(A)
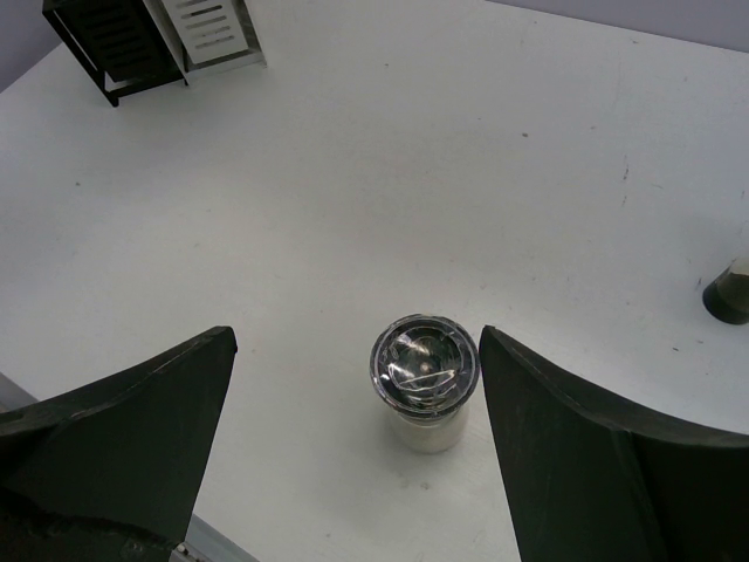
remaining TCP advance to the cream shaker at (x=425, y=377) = 44 millimetres.
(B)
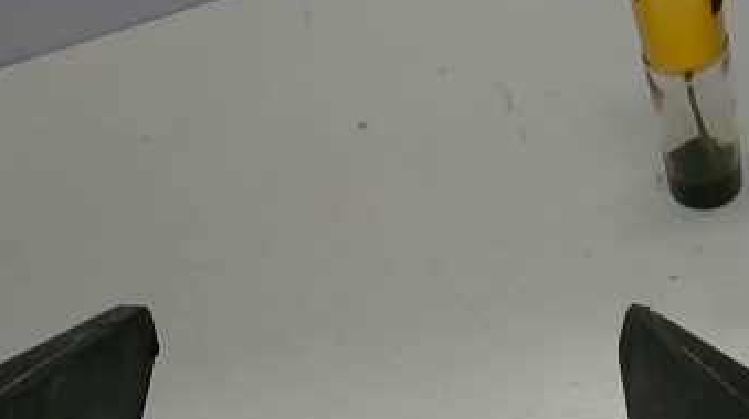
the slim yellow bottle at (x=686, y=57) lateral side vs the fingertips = Right.
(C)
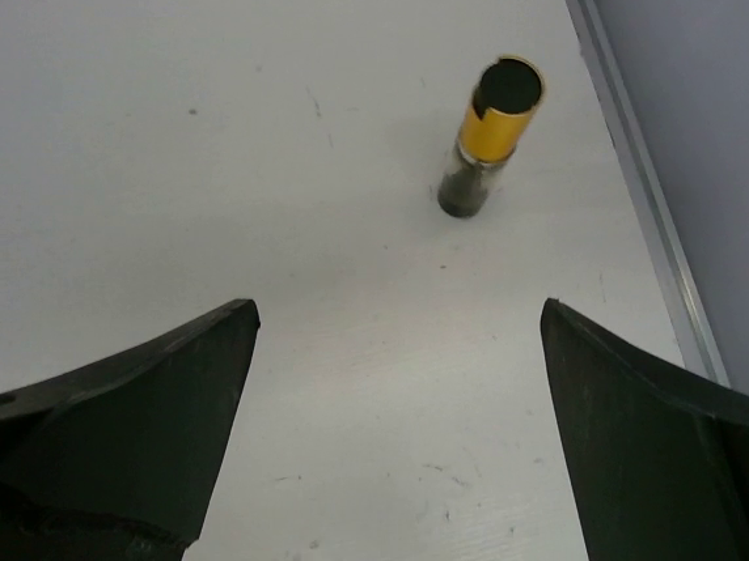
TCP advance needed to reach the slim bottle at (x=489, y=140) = 184 millimetres.
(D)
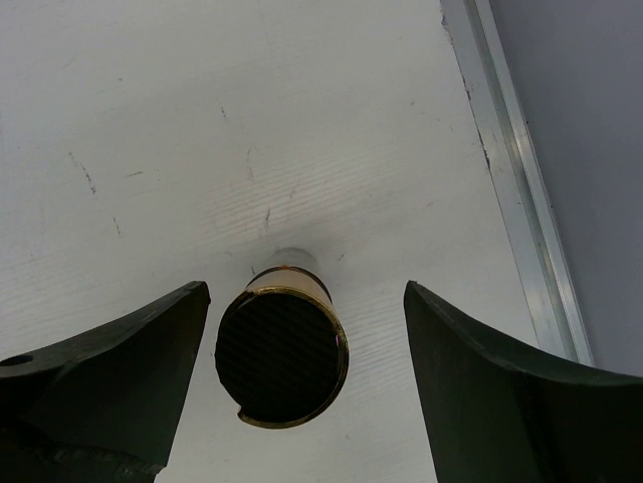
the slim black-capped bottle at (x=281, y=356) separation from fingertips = 36 millimetres.
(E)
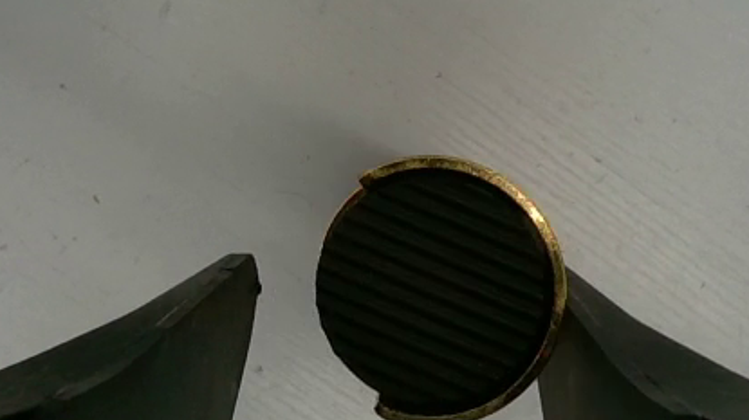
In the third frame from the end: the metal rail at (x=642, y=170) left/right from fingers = 227 millimetres to the right.
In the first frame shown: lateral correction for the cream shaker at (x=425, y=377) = 35 millimetres to the right.
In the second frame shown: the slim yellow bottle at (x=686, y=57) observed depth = 412 millimetres.
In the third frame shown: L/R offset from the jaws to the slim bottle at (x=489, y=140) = 50 millimetres to the right.
